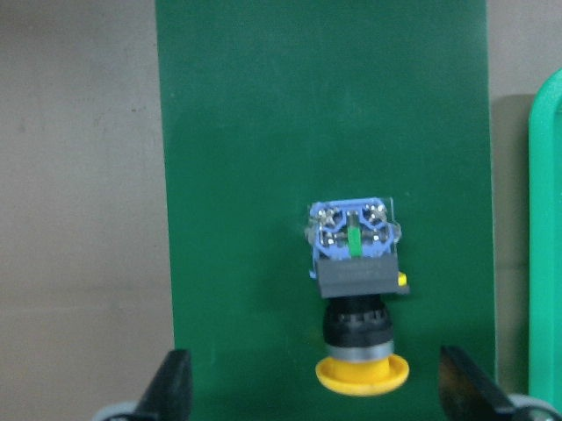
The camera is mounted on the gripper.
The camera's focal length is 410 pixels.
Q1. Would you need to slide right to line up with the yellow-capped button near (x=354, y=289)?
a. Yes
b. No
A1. a

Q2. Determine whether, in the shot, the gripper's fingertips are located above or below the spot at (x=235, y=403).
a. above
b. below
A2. a

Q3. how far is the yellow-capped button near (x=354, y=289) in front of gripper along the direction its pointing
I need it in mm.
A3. 8 mm.

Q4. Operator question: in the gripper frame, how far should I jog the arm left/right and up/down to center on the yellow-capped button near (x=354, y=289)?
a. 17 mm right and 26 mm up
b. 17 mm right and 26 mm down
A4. a

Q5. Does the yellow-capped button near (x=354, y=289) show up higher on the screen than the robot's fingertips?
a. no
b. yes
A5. b

